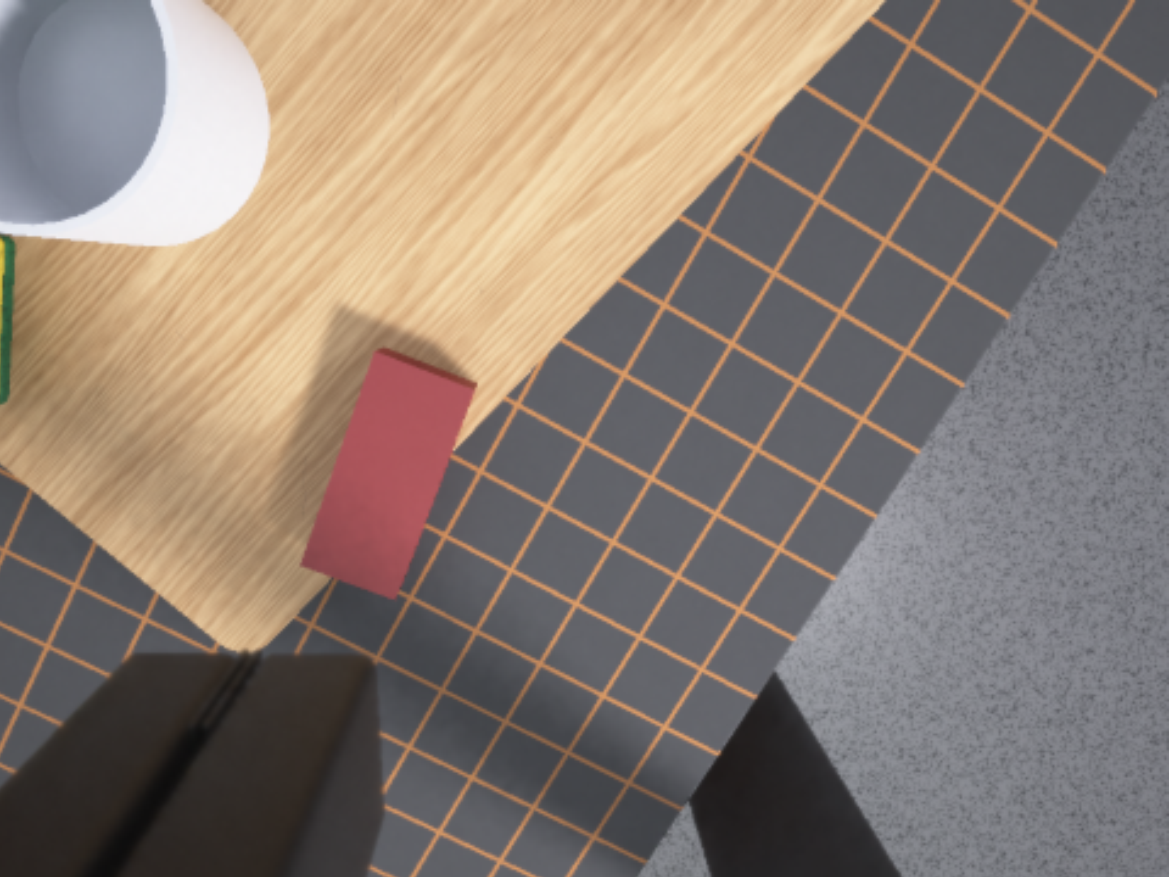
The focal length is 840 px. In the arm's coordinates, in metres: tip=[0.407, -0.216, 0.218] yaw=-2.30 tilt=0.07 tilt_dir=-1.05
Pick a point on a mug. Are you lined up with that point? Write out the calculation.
Mug: pixel (88, 118)
Spot straight below the gripper: (448, 422)
Gap right in the image: about -0.128 m
Gap up in the image: about 0.108 m
Image right, in the arm's axes = (cos(yaw), sin(yaw)) = (cos(-2.30), sin(-2.30)) = (-0.666, -0.746)
Image up, in the arm's axes = (-sin(yaw), cos(yaw)) = (0.746, -0.666)
Move = gap right * image right + gap up * image up = -0.128 * (-0.666, -0.746) + 0.108 * (0.746, -0.666) = (0.166, 0.024) m
New position = tip + move = (0.407, -0.216) + (0.166, 0.024) = (0.573, -0.192) m
Distance to move = sqrt(0.166^2 + 0.024^2) = 0.168 m
Lined up (within 0.02 m)? 0.168 >= 0.02, so no
